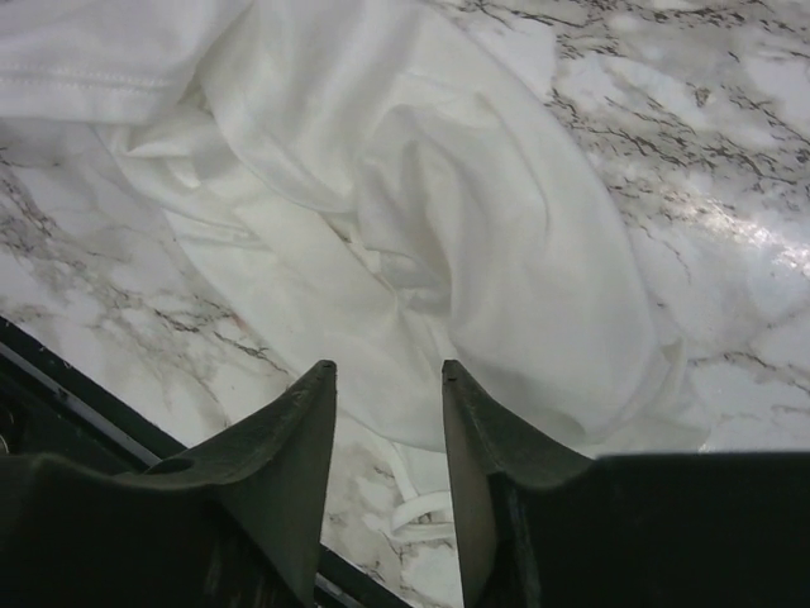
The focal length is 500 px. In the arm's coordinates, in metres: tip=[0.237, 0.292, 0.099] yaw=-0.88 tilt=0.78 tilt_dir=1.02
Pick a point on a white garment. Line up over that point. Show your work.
White garment: pixel (381, 199)
Going straight down, the gripper lands at: (432, 337)
Error right in the picture ≈ -0.019 m
Error up in the picture ≈ 0.054 m
Picture right, in the arm's axes = (cos(yaw), sin(yaw)) = (cos(-0.88), sin(-0.88)) = (0.637, -0.771)
Picture up, in the arm's axes = (-sin(yaw), cos(yaw)) = (0.771, 0.637)
Move = error right × picture right + error up × picture up = -0.019 × (0.637, -0.771) + 0.054 × (0.771, 0.637) = (0.030, 0.049) m
New position = tip + move = (0.237, 0.292) + (0.030, 0.049) = (0.267, 0.341) m
Length of the move = √(0.030² + 0.049²) = 0.057 m
Lined up before moving (within 0.02 m)? 0.057 ≥ 0.02, so no
